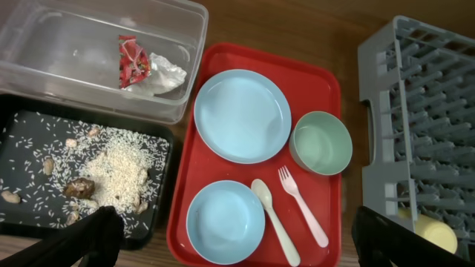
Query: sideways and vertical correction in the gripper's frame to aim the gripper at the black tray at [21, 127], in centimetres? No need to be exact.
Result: To center the black tray at [21, 127] on the tool axis, the gripper moves 34 cm left and 8 cm down.
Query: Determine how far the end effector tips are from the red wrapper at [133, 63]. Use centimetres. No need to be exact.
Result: The gap is 38 cm.
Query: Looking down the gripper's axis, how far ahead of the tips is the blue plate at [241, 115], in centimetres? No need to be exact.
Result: About 36 cm along the axis.
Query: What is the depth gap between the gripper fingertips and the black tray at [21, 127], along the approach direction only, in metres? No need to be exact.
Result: Roughly 0.27 m.
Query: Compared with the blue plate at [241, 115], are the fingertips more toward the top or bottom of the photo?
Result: The fingertips are nearer the bottom of the photo than the blue plate at [241, 115].
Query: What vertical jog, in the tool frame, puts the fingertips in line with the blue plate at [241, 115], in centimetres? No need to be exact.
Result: The TCP, moving up or down in gripper coordinates to center on the blue plate at [241, 115], needs to go 10 cm down.
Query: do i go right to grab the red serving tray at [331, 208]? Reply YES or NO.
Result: YES.
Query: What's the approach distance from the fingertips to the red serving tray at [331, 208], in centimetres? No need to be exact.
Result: That'd be 27 cm.
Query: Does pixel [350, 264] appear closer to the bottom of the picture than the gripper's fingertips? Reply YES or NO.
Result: YES.
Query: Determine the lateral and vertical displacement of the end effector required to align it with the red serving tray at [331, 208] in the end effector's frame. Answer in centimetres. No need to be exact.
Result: The gripper should go 17 cm right and 25 cm down.
